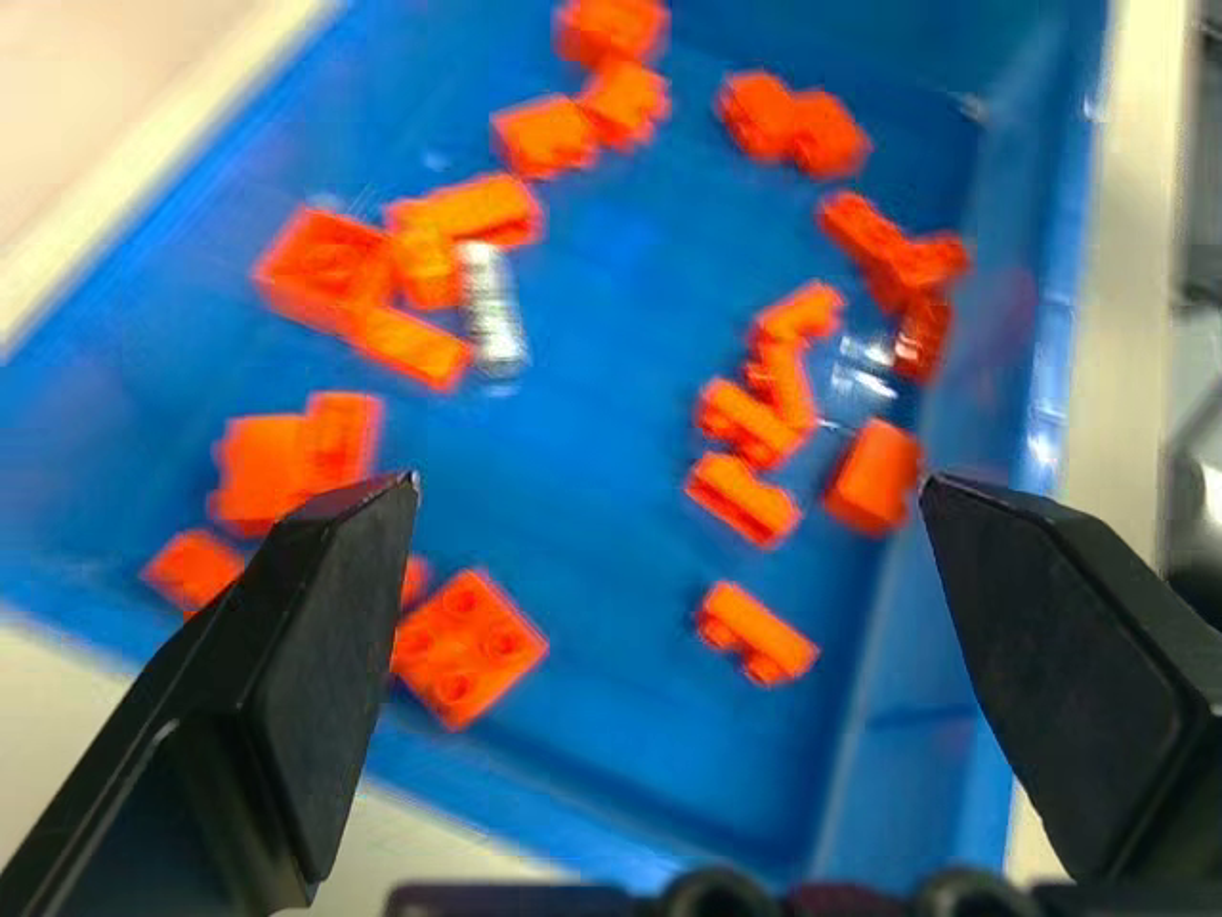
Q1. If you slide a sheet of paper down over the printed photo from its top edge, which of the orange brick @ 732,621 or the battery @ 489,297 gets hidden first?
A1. The battery

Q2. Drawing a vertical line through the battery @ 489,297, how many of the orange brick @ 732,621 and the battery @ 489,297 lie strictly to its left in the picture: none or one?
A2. None

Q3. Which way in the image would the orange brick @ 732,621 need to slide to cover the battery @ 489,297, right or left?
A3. Left

